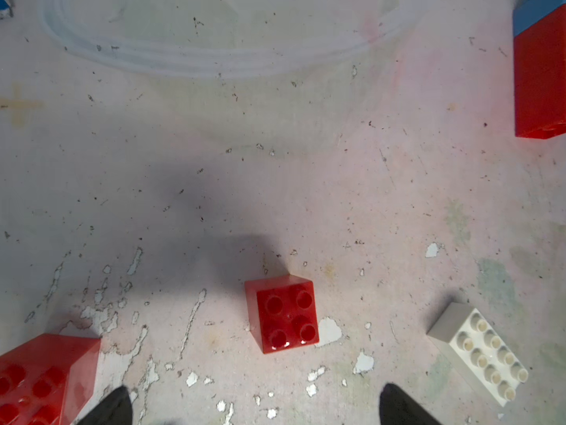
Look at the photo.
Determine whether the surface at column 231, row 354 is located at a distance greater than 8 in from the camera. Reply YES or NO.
NO
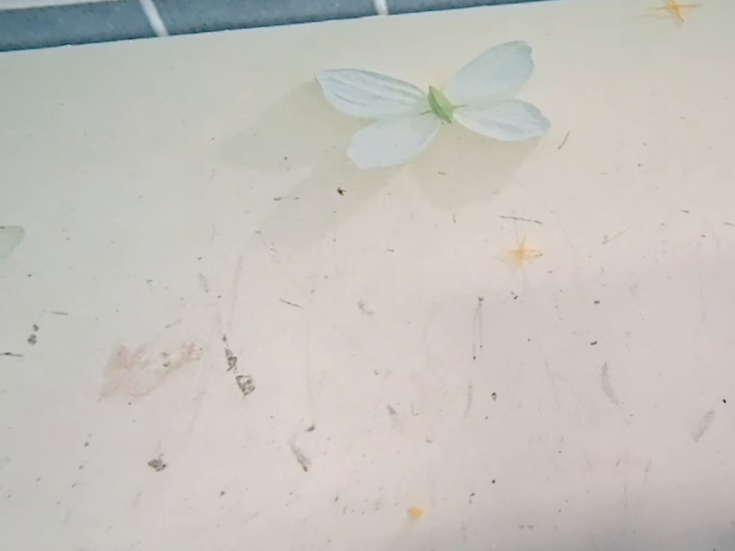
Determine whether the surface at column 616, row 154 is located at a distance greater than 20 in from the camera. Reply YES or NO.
NO
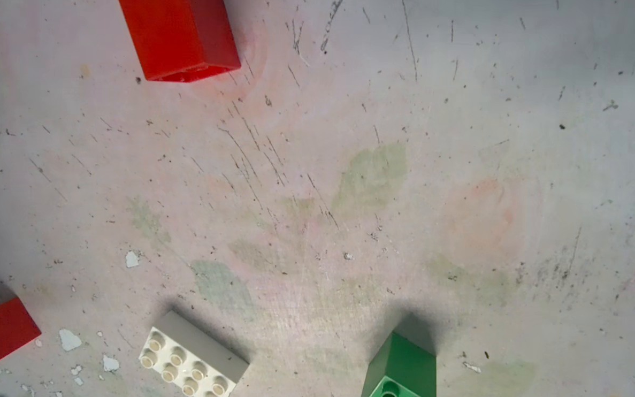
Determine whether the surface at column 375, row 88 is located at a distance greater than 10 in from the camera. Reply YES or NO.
NO
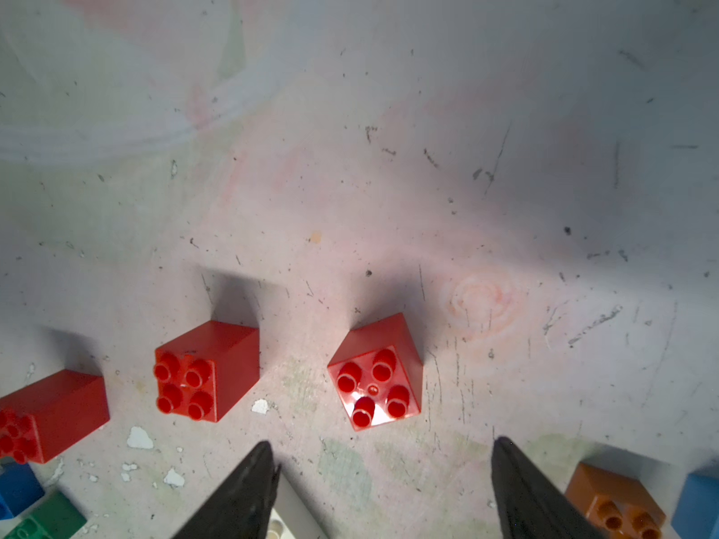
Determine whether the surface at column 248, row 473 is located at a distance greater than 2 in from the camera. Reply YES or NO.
YES
